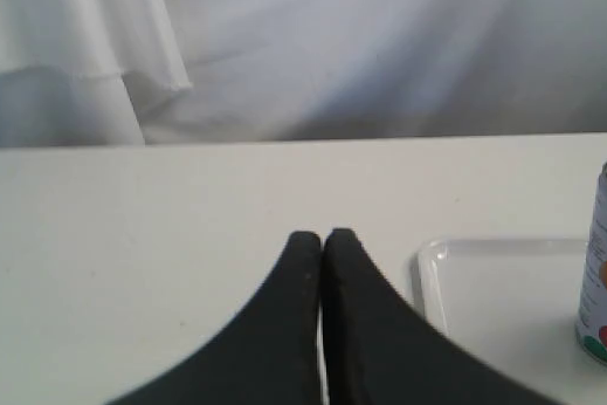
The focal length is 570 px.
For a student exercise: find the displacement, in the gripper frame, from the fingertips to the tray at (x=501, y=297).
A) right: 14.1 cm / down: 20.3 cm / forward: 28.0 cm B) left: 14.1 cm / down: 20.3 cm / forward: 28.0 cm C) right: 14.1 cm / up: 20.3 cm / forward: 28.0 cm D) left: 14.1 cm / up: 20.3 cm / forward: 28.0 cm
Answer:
A
